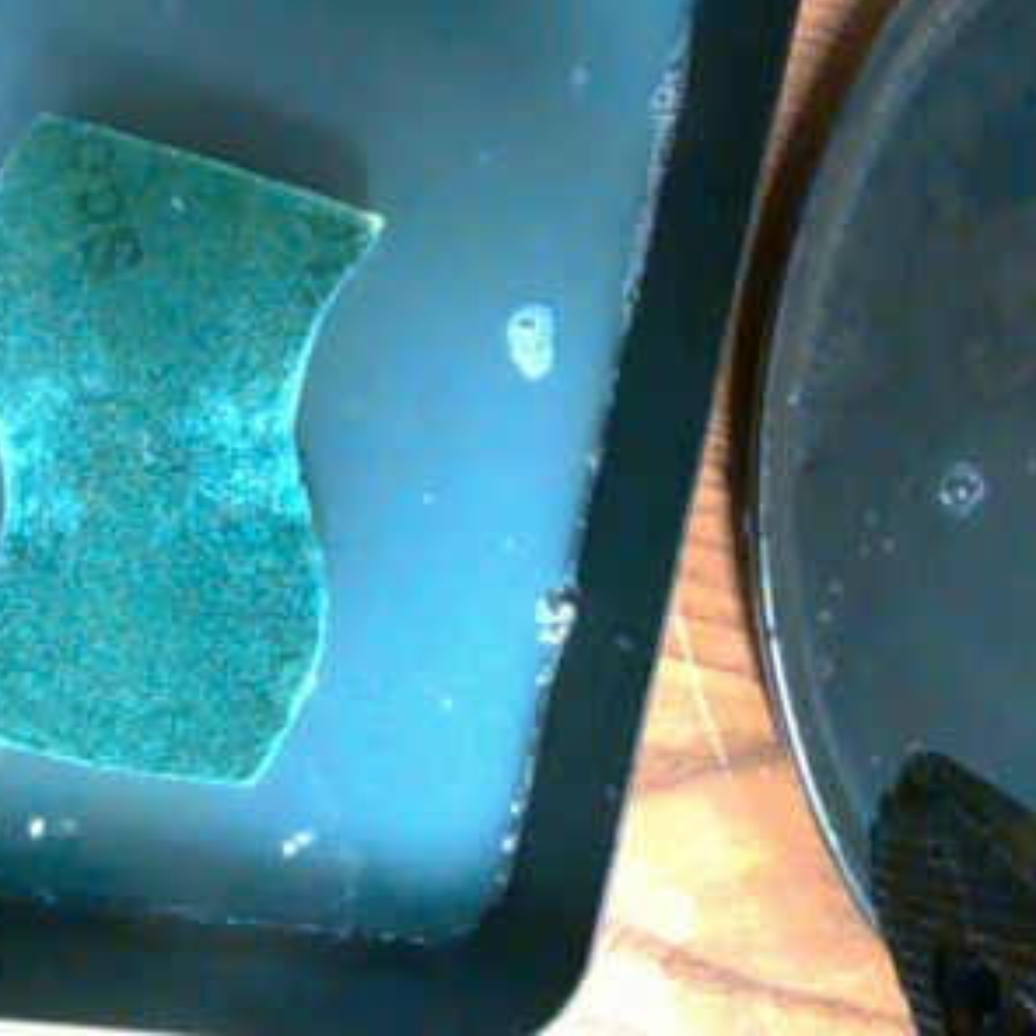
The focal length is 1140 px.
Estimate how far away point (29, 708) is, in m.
0.224
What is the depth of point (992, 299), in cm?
27.7
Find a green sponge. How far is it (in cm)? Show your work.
Pixel: (145, 442)
Edge pixels: (100, 767), (188, 154)
Apparent span = √((188 − 100)² + (767 − 154)²) = 619 px
True span ≈ 12.5 cm
Depth = focal length × true span ÷ apparent span = 1140 × 12.5 ÷ 619 = 23.0 cm
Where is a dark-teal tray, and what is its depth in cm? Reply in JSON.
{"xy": [470, 547], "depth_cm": 25.0}
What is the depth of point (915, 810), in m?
0.089
